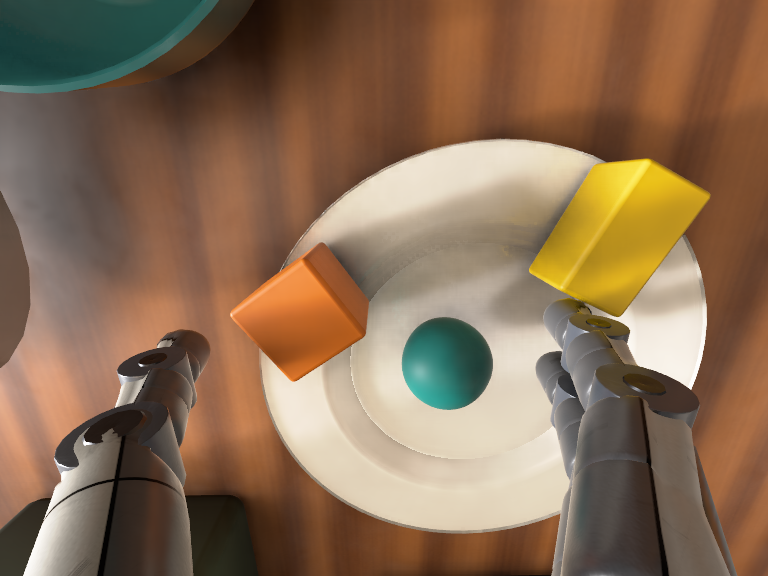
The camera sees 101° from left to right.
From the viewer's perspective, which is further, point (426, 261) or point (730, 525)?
point (730, 525)

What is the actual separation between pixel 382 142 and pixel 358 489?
0.188m

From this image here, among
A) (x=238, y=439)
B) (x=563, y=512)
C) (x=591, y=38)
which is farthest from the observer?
(x=238, y=439)

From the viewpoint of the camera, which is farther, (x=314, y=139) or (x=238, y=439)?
(x=238, y=439)

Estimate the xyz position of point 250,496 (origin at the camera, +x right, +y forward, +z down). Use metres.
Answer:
(-0.088, 0.206, 0.137)

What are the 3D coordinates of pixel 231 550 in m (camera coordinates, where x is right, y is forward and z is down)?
(-0.090, 0.185, 0.155)

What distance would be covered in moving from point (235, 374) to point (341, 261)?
0.096 m

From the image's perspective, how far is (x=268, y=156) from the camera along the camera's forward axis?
14.2cm

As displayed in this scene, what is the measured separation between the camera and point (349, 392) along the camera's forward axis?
0.566 feet

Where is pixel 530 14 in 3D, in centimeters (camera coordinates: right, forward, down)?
(5.9, 12.7, -11.1)

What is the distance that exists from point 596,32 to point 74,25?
0.665 feet

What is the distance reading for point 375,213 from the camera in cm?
13.4

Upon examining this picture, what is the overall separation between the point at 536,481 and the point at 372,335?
0.132 meters

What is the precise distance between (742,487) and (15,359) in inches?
17.81

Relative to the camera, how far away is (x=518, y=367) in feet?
0.564

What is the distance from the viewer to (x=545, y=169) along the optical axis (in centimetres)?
12.9

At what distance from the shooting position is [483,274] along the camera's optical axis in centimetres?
15.5

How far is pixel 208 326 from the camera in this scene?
16.8 cm

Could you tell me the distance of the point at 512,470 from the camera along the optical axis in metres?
0.186

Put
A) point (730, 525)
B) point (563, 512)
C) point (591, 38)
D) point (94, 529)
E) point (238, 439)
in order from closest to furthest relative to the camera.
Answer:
point (94, 529) < point (563, 512) < point (591, 38) < point (238, 439) < point (730, 525)

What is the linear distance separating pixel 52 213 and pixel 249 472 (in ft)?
0.579

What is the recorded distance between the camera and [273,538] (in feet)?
0.716

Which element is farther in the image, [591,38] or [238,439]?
[238,439]
